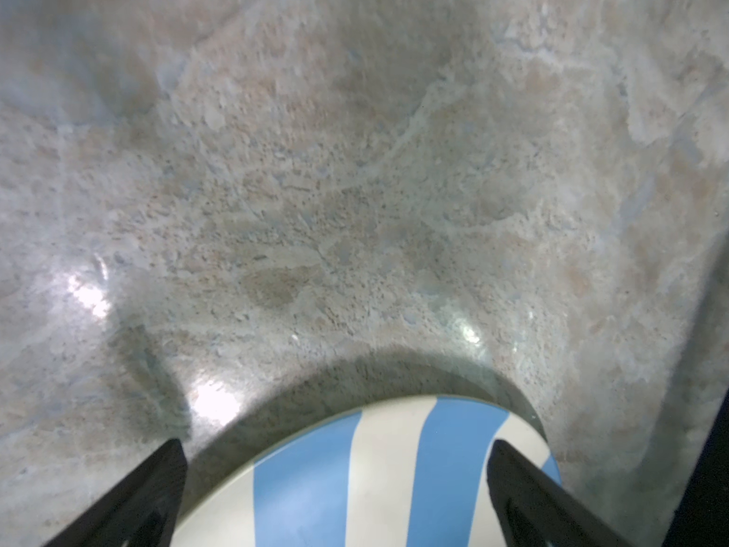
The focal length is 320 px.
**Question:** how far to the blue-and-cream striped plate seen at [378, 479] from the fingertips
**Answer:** 4.3 centimeters.

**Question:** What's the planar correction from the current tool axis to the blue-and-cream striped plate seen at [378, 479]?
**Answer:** 1.6 centimeters to the right, 3.7 centimeters down.

